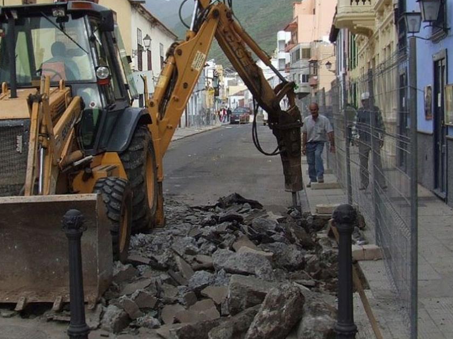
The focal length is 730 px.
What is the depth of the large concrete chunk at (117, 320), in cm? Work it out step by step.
Opposite edges: (102, 315), (128, 325)
True size ≈ 21.9 cm
Apparent size = √((128 − 102)² + (325 − 315)²) = 28 px
Depth = focal length × true size ÷ apparent size = 730 × 21.9 ÷ 28 = 571.0 cm
